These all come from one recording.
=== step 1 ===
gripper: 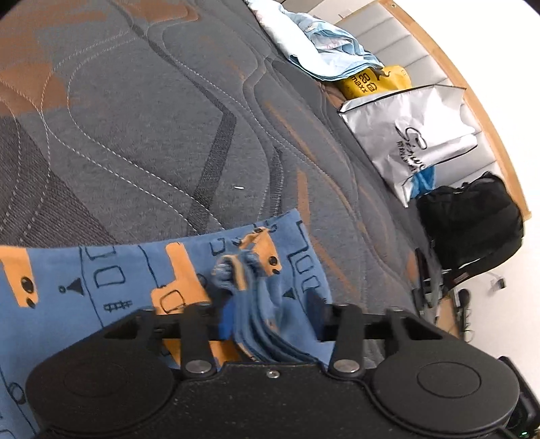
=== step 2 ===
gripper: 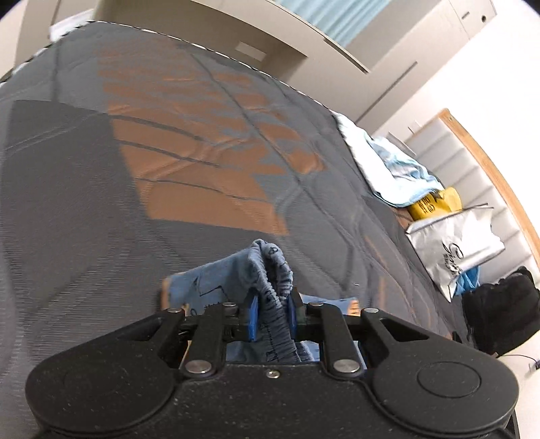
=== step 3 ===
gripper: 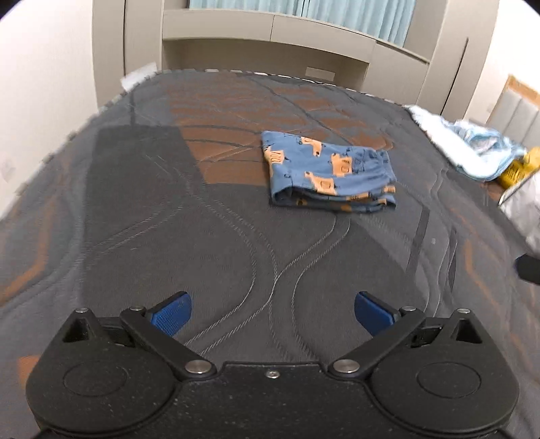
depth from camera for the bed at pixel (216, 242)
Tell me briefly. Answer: The bed at pixel (216, 242) sits 12.4 inches from the camera.
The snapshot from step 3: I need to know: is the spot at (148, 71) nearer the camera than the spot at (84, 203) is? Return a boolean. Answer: False
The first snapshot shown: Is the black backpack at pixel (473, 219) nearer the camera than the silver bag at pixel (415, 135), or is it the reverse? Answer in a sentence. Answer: From the camera's viewpoint, the closer of the black backpack at pixel (473, 219) and the silver bag at pixel (415, 135) is the silver bag.
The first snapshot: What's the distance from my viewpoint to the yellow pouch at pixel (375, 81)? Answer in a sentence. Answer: In camera coordinates, the yellow pouch at pixel (375, 81) has a depth of 27.2 inches.
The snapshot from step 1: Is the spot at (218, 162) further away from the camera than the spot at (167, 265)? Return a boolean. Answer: True
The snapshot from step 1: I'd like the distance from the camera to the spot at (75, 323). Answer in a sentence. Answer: From the lens, the spot at (75, 323) is about 3.7 inches away.
